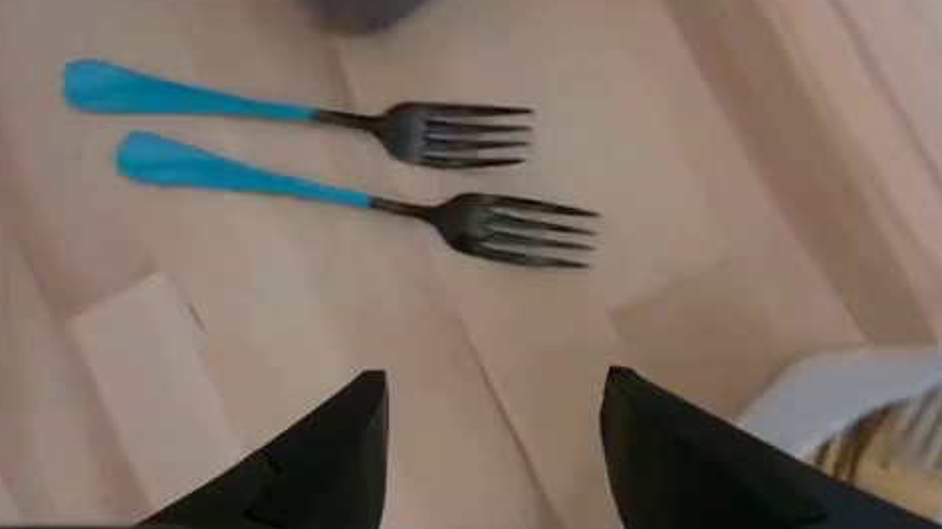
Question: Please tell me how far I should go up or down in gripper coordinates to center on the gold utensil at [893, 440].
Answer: Down by 2.2 inches

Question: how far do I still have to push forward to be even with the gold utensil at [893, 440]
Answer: 2.7 inches

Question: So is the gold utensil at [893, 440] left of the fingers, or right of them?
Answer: Right

